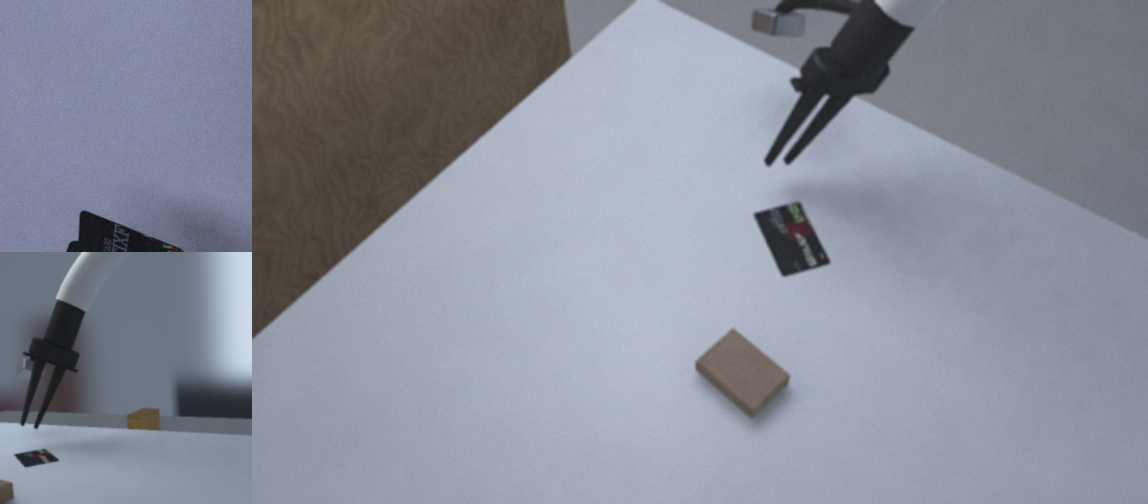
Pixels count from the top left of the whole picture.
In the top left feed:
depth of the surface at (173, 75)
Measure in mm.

130 mm.

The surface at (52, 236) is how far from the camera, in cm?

19.9 cm.

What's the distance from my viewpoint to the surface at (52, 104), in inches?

6.3 in.

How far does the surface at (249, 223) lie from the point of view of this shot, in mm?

142 mm.

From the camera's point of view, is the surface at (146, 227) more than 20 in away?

No.

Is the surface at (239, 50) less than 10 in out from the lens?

Yes.

